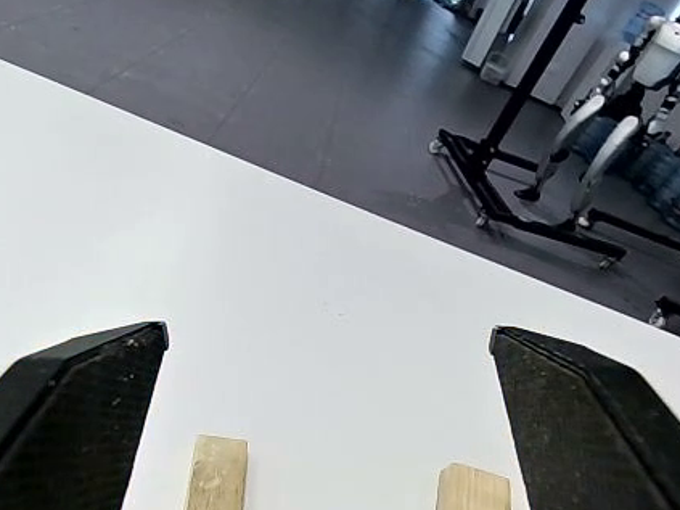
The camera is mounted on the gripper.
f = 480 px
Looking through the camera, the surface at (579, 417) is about 6.8cm away.
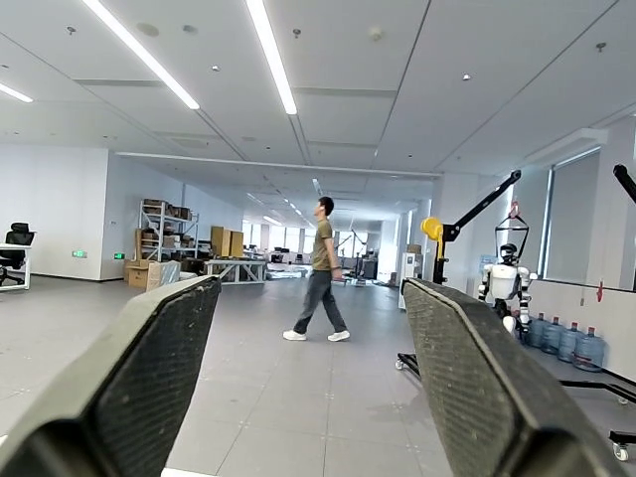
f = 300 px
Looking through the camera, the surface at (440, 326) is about 7.5cm away.
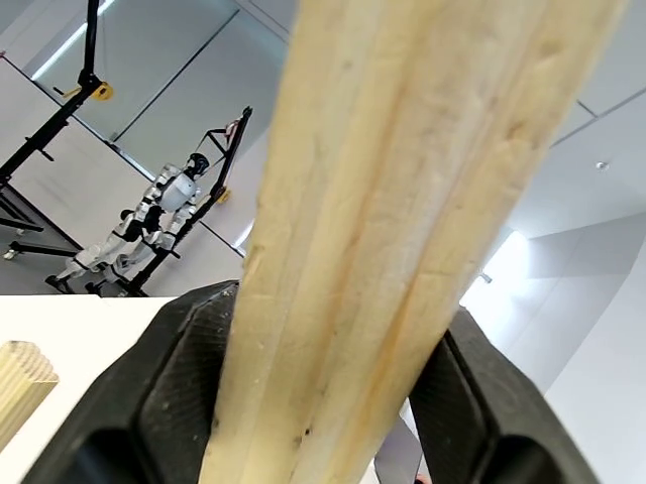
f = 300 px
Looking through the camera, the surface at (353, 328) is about 6.1cm away.
